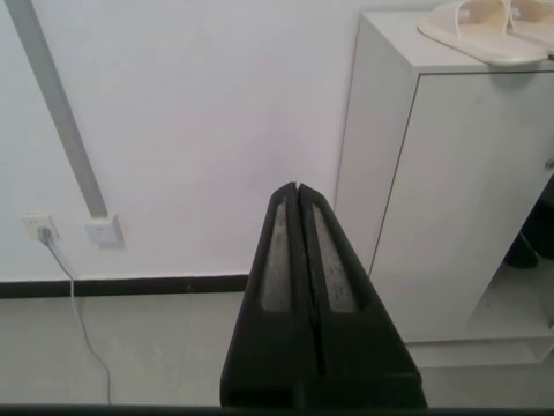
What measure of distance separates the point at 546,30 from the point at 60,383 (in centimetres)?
99.6

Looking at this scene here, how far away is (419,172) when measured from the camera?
46.7cm

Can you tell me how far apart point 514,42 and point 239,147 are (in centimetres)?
43.3

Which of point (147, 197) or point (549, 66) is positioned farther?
point (147, 197)

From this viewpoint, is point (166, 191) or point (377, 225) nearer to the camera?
point (377, 225)

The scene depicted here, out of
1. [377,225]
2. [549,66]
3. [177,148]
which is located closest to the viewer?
[549,66]

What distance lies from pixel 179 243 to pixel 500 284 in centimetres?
70.2

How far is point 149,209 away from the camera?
751 mm

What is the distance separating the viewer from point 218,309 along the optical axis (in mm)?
887

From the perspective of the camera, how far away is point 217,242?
822 mm

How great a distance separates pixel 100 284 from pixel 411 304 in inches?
26.58

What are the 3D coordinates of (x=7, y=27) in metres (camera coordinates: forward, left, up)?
(0.532, 0.392, 0.262)

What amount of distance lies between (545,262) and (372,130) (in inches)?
19.65

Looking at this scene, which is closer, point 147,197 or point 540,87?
point 540,87

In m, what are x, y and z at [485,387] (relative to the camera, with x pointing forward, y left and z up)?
(0.812, -0.448, -0.387)

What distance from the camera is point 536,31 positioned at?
1.427ft

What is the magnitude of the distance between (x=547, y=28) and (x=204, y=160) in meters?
0.528

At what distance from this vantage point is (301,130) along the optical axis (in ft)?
2.219

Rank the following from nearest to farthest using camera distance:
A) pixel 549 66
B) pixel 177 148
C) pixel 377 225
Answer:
pixel 549 66 < pixel 377 225 < pixel 177 148

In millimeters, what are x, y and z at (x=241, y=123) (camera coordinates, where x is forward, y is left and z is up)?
(659, 63, 148)

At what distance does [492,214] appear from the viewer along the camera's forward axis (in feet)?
1.740

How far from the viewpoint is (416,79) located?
38.9cm

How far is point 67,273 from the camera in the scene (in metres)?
0.830
